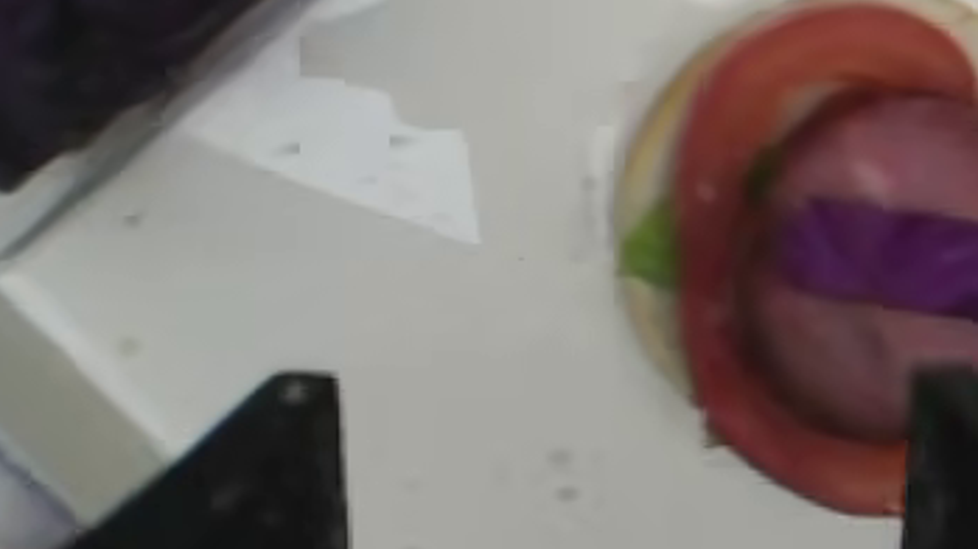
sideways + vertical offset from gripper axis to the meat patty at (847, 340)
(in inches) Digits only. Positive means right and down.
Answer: [1.5, 1.7]
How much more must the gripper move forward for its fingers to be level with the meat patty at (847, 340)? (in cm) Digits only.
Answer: 10.1
